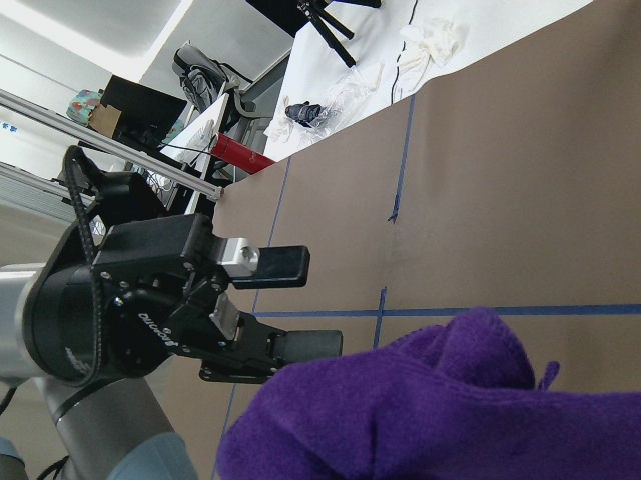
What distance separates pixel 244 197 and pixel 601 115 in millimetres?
927

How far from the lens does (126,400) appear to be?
367mm

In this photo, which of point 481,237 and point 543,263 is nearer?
point 543,263

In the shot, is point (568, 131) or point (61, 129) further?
point (61, 129)

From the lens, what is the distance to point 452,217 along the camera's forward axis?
25.81 inches

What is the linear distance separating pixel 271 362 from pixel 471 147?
48.5cm

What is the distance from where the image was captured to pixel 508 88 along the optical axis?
2.142ft

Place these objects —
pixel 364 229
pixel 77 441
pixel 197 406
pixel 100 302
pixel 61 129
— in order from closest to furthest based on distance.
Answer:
pixel 100 302, pixel 77 441, pixel 364 229, pixel 197 406, pixel 61 129

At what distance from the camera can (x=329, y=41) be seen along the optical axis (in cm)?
124.9

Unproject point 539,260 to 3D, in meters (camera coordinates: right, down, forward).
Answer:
(0.249, 0.025, 0.529)

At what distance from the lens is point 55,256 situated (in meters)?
0.300

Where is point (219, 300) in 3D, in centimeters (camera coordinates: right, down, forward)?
(-6.1, 3.7, 27.8)

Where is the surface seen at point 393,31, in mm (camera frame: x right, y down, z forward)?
(179, -520, 1160)

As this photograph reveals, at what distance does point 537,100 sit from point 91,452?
2.053 ft

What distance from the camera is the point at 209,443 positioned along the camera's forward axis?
3.214 ft

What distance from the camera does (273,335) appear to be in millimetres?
333

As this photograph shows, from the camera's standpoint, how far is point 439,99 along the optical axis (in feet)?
2.513

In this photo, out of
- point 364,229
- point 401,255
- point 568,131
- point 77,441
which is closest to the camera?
point 77,441

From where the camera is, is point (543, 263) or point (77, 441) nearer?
point (77, 441)

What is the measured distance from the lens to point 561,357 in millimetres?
473

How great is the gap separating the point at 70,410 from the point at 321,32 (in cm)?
114.6

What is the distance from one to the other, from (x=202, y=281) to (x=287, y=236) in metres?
0.753

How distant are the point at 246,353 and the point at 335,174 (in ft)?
2.215
